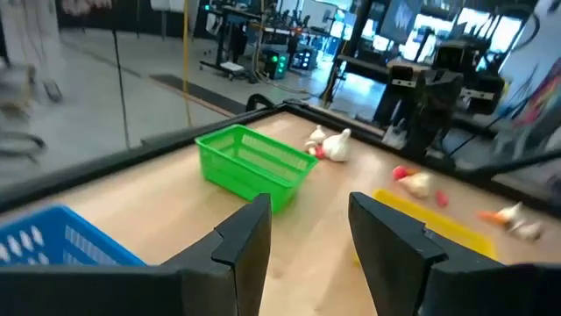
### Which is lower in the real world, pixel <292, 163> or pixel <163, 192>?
pixel <163, 192>

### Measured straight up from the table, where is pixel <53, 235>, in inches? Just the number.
1.5

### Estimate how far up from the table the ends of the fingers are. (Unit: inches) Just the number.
6.8

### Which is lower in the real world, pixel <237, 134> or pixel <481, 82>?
pixel <237, 134>

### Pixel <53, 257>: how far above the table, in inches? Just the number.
0.7

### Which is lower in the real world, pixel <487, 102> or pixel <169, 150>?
pixel <169, 150>

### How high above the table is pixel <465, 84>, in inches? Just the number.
8.2

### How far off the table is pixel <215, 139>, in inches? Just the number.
1.7

